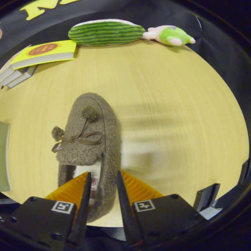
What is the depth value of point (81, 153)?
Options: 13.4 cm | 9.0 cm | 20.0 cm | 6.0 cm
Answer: 13.4 cm
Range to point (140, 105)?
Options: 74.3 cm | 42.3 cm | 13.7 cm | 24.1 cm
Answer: 24.1 cm
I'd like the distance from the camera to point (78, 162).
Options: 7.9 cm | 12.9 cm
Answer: 12.9 cm
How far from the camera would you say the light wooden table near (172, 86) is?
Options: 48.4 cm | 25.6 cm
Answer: 25.6 cm
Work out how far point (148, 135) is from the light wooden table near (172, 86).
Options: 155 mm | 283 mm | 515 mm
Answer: 155 mm
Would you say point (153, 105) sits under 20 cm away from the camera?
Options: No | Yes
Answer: No
